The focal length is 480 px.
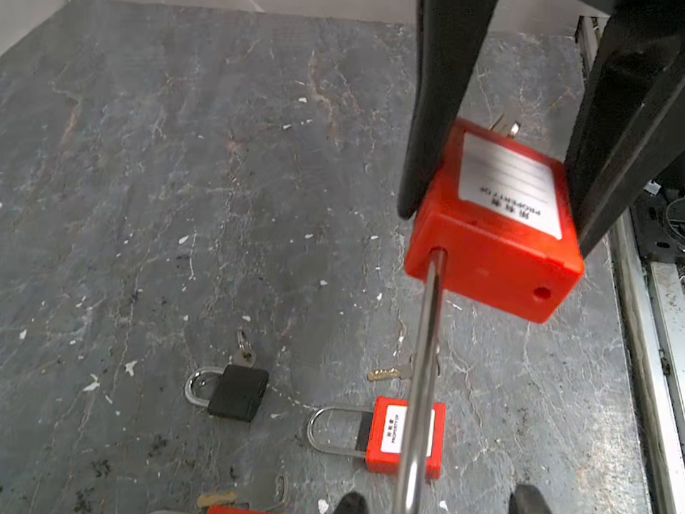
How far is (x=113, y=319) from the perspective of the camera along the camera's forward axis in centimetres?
40.4

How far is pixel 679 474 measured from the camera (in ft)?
0.877

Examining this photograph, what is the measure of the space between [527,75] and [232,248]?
38.5 cm

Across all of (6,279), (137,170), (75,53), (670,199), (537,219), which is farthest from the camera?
(75,53)

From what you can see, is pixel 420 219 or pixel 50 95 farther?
pixel 50 95

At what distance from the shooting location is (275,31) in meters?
0.663

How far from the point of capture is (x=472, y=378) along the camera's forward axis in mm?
327

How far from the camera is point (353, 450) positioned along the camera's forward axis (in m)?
0.309

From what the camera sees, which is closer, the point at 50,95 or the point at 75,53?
the point at 50,95

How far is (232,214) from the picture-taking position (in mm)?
458

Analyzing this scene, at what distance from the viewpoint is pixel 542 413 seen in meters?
0.304

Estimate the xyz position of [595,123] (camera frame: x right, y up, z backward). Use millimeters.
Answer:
(69, 34, -120)

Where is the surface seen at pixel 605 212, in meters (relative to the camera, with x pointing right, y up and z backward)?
(0.063, 0.010, -0.105)

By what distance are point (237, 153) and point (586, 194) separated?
1.441 ft

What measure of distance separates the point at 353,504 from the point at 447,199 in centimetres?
6.0

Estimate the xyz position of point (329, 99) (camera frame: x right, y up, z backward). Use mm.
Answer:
(-10, 166, -553)

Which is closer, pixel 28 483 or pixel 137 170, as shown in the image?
pixel 28 483

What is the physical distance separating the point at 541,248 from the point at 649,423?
0.887 feet

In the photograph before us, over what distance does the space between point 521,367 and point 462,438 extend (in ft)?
0.214

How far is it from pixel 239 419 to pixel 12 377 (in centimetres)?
16.6

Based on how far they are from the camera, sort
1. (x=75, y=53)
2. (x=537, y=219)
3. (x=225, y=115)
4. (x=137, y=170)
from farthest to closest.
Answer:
(x=75, y=53) > (x=225, y=115) > (x=137, y=170) > (x=537, y=219)

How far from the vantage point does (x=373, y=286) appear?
38.8cm

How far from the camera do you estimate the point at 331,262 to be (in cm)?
40.9
